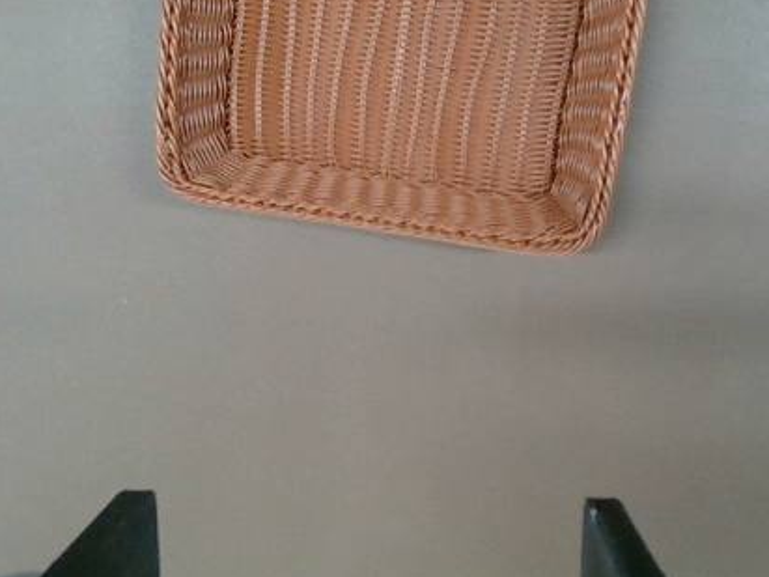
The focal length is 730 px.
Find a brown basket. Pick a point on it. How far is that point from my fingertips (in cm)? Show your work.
Where the fingertips would meet: at (371, 537), depth ≈ 16.4 cm
Brown basket: at (400, 58), depth ≈ 58.0 cm
Forward = object depth − fingertip depth = 58.0 − 16.4 = 41.6 cm
Right of the fingertips ≈ -0.3 cm
Down from the fingertips ≈ -22.7 cm
Total distance = √(forward² + right² + down²) = √(41.6² + (-0.3)² + (-22.7)²) = 47.4 cm
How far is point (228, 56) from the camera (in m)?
0.585
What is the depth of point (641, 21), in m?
0.511
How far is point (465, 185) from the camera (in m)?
0.600
